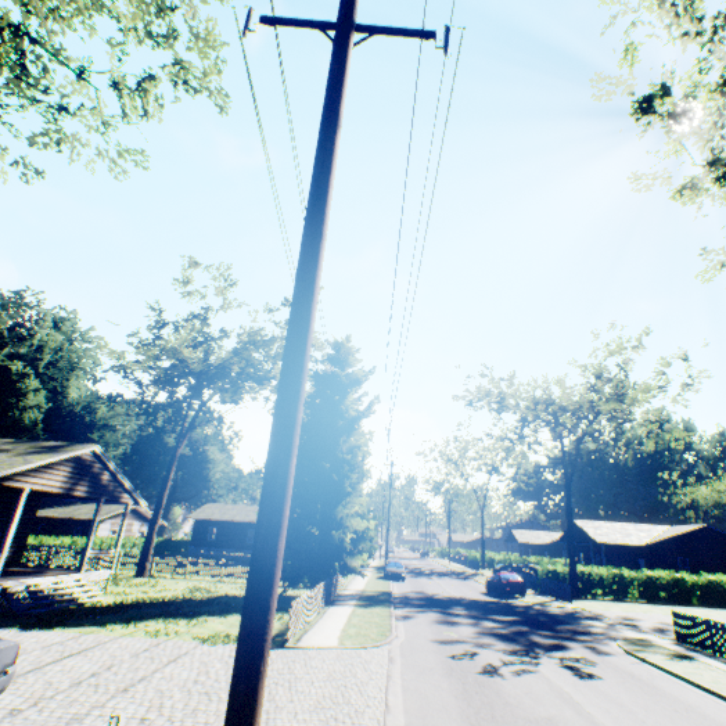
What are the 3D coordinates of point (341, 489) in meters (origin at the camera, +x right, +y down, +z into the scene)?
(-1.18, 7.54, 26.26)

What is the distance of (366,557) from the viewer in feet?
81.8

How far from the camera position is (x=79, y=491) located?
69.5 feet

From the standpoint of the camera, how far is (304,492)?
26.5 metres

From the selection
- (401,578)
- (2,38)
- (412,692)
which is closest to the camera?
(412,692)

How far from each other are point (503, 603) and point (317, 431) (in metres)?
16.5

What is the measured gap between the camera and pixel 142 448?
67772 mm

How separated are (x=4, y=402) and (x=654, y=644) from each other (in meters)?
54.2

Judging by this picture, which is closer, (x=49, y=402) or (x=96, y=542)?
(x=96, y=542)

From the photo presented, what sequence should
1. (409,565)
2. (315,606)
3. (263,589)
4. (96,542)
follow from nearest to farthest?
(263,589) < (315,606) < (96,542) < (409,565)

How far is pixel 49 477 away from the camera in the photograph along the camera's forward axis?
761 inches

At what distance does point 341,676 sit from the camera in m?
11.4

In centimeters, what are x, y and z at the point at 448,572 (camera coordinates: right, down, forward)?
(1078, 2620, 5419)

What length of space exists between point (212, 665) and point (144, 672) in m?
1.66

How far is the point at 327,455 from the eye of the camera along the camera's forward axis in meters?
27.8

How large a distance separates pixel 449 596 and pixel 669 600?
19.9m

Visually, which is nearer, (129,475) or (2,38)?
(2,38)

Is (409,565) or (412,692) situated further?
(409,565)

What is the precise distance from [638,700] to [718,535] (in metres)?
41.5

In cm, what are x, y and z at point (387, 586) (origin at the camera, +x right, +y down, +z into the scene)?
(195, 1699, 3326)

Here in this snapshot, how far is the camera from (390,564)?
4088 cm

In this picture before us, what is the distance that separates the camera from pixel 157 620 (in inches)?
683

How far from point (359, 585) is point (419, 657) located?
819 inches
